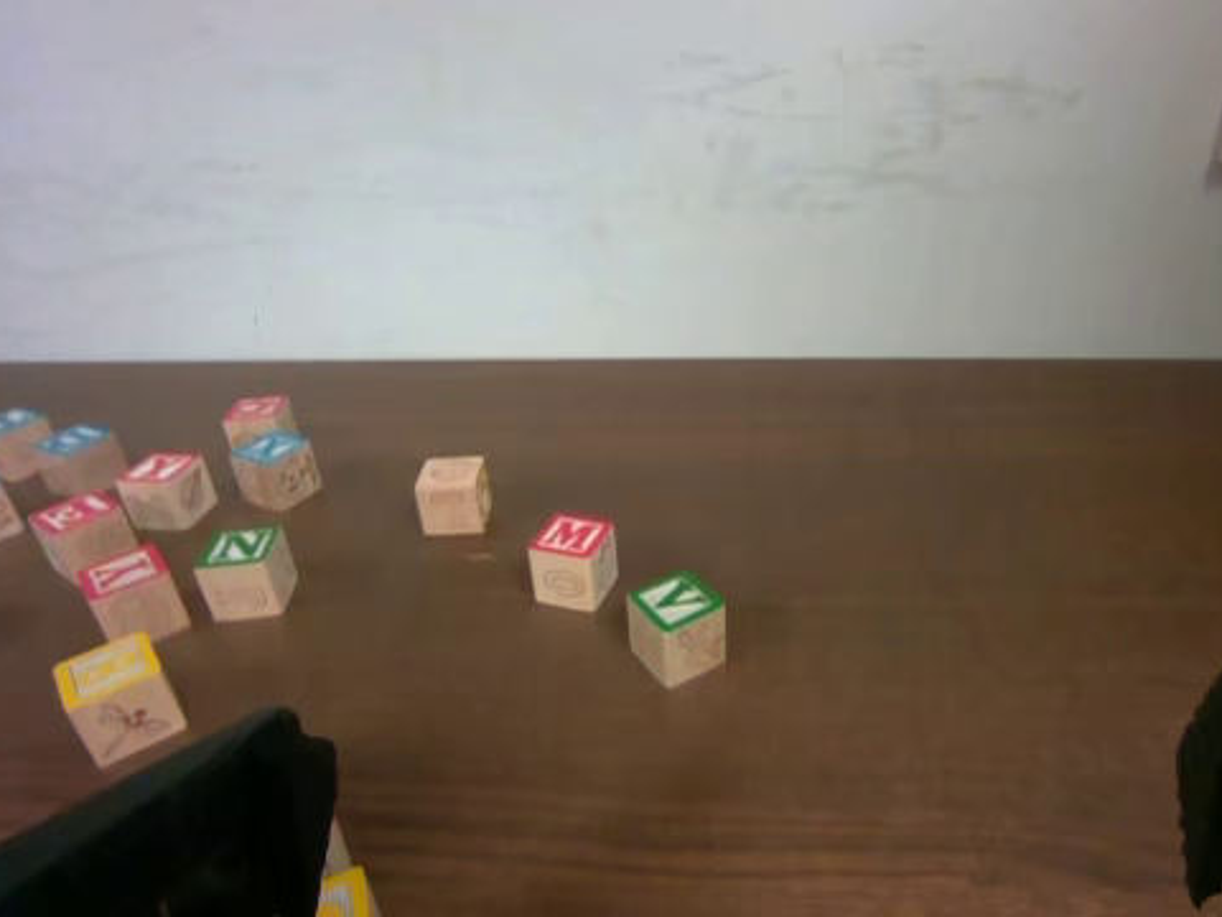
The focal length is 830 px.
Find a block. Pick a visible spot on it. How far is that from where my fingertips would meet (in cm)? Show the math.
Where the fingertips would meet: at (711, 759), depth: about 9.5 cm
Block: at (123, 711), depth: about 30.3 cm
Ahead = object depth - fingertip depth = 30.3 - 9.5 = 20.8 cm
Right of the fingertips: about -21.8 cm
Down from the fingertips: about 6.0 cm
Total distance = sqrt(ahead^2 + right^2 + down^2) = sqrt(20.8^2 + (-21.8)^2 + 6.0^2) = 30.7 cm
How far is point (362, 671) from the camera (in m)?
0.346
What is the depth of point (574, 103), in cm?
54.5
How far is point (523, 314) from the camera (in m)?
0.619
